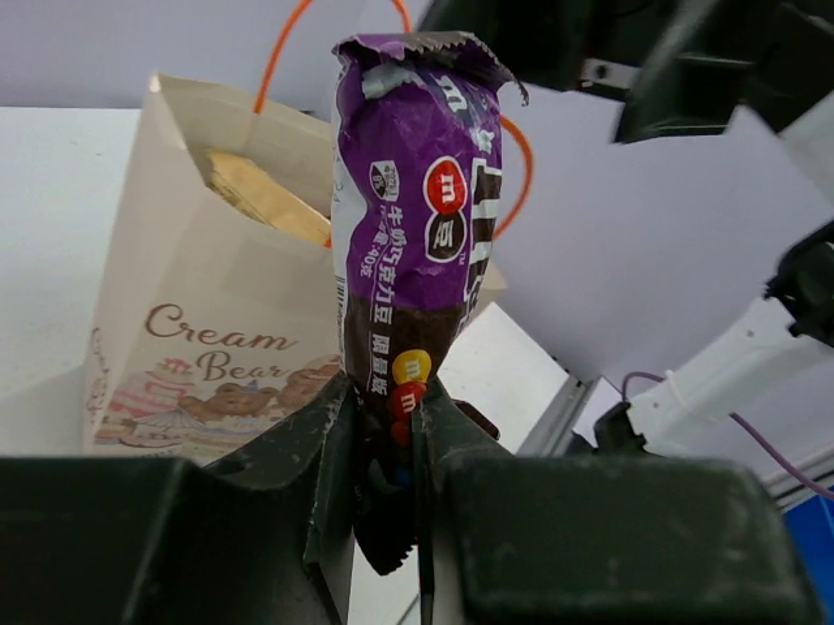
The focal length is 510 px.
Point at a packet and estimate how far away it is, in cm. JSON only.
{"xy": [415, 111], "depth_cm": 9.3}
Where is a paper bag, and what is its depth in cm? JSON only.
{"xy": [213, 339], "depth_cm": 29.6}
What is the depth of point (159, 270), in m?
0.263
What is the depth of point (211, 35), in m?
0.733
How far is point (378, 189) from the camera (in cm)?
9.8
